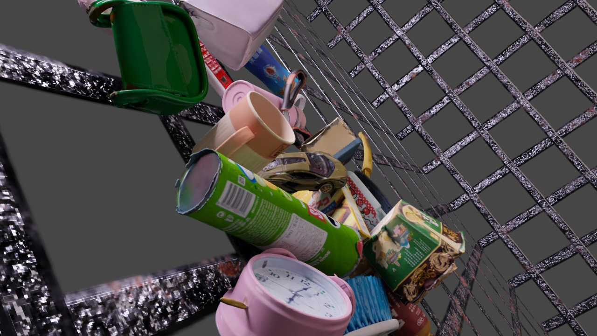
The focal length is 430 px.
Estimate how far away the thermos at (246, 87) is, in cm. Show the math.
Edges: (221, 97), (304, 114)
True span across the view ~ 15.3 cm
Span in pixels = sqrt((304 - 221)**2 + (114 - 97)**2) = 85 px
Depth = focal length * true span / span in pixels = 430 * 15.3 / 85 = 77.4 cm
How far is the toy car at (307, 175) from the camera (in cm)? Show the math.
Edges: (257, 173), (347, 172)
True span across the view ~ 13.1 cm
Span in pixels = sqrt((347 - 257)**2 + (173 - 172)**2) = 90 px
Depth = focal length * true span / span in pixels = 430 * 13.1 / 90 = 62.6 cm
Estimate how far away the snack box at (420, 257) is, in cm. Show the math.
Edges: (397, 296), (462, 232)
True span across the view ~ 13.2 cm
Span in pixels = sqrt((462 - 397)**2 + (296 - 232)**2) = 91 px
Depth = focal length * true span / span in pixels = 430 * 13.2 / 91 = 62.4 cm
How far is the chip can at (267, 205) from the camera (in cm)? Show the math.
Edges: (181, 177), (362, 254)
True span across the view ~ 21.7 cm
Span in pixels = sqrt((362 - 181)**2 + (254 - 177)**2) = 197 px
Depth = focal length * true span / span in pixels = 430 * 21.7 / 197 = 47.4 cm
